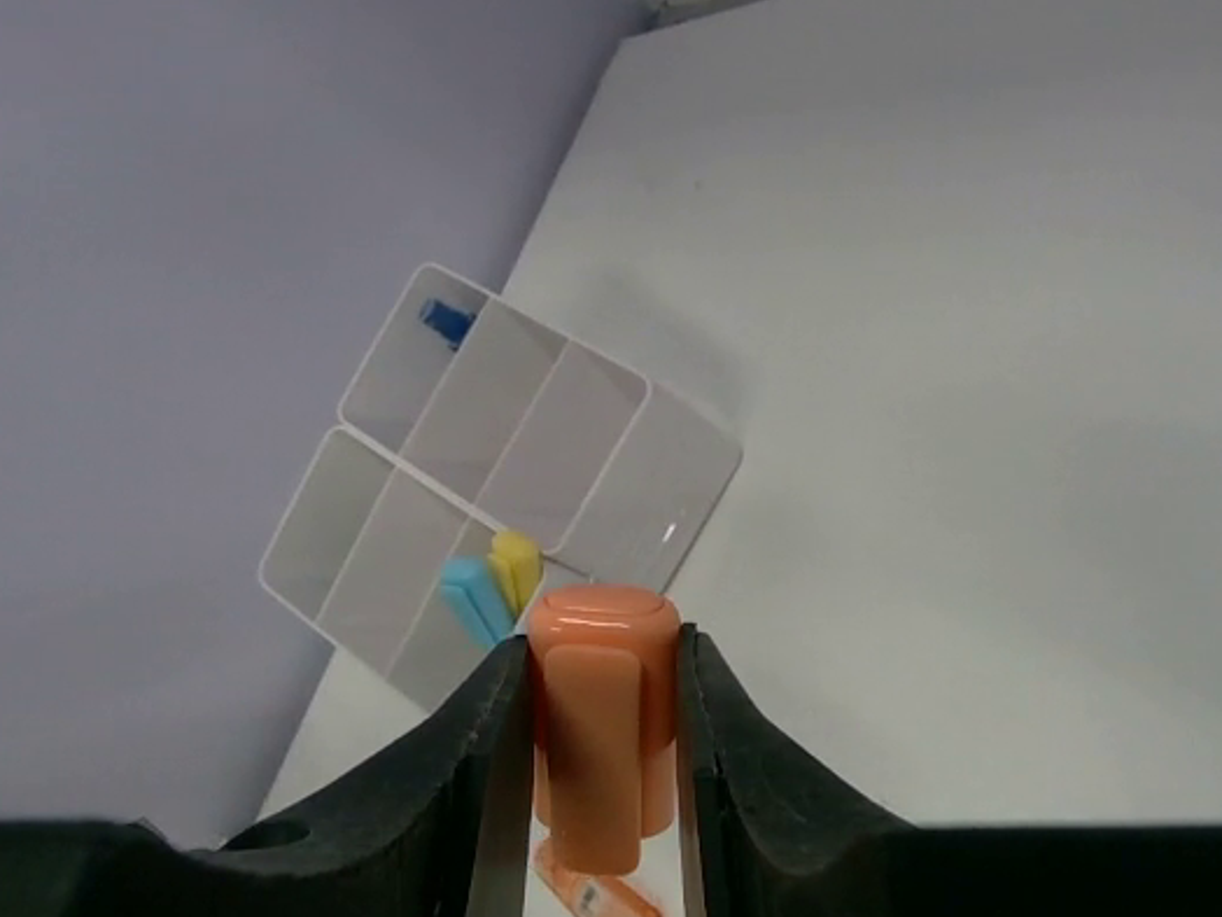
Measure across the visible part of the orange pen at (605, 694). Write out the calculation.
Physical span ≈ 4.7 cm
Opposite edges: (605, 586), (605, 873)
Span in the image = 873 - 586 = 287 px
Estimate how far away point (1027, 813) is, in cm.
30.0
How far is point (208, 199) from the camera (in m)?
0.60
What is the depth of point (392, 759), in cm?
9.5
